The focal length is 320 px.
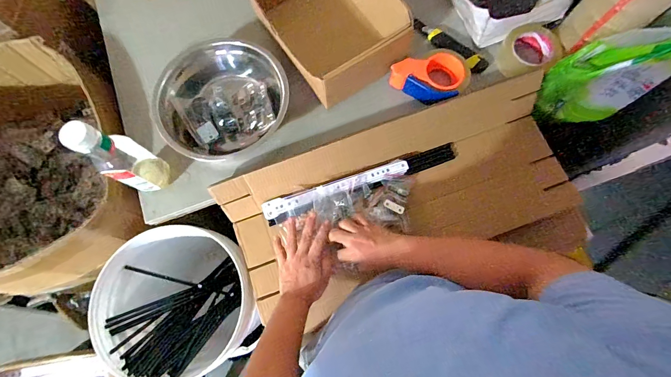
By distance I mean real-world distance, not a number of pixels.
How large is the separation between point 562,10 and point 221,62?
2.340ft

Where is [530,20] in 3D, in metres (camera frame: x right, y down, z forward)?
(0.413, -0.355, 0.687)

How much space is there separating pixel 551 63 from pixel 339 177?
1.657 feet

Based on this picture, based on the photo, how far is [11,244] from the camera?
78.2 centimetres

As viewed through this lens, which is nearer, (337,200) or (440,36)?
(337,200)

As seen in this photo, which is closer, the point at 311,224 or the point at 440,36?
the point at 311,224

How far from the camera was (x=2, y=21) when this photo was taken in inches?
26.81

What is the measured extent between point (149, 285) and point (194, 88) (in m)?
0.452

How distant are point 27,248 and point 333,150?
31.59 inches

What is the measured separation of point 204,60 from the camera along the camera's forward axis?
64.1 cm

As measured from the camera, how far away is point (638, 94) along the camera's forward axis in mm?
665

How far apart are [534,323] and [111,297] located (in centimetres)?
75.4

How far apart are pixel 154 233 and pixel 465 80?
0.702 m

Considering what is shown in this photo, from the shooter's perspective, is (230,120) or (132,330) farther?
(132,330)

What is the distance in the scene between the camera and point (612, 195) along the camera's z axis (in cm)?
66.9

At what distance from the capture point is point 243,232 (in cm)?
66.1

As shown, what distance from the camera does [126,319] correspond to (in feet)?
2.240

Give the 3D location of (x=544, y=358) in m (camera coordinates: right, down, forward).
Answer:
(0.150, 0.122, 0.233)

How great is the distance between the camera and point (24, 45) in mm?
704

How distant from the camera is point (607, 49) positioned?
593mm

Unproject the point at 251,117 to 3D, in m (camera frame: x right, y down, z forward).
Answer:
(-0.172, -0.145, 0.664)
